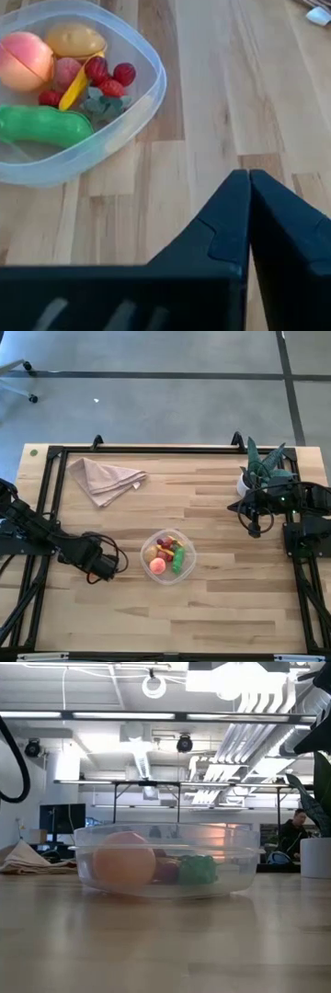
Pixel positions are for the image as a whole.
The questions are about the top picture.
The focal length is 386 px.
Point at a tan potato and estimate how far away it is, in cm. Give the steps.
Location: (77, 37)
Endpoints: (46, 36), (106, 45)
Size in the image = √((106 - 46)² + (45 - 36)²) = 61 px
Real size ≈ 5.4 cm
Depth = focal length · real size / size in the image = 386 · 5.4 / 61 = 34.2 cm
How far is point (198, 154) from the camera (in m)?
0.33
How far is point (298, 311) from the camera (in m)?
0.06
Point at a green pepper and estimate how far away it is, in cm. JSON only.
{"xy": [39, 124], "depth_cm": 29.5}
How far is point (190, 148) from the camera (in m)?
0.33
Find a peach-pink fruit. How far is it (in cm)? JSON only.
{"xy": [24, 57], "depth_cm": 31.5}
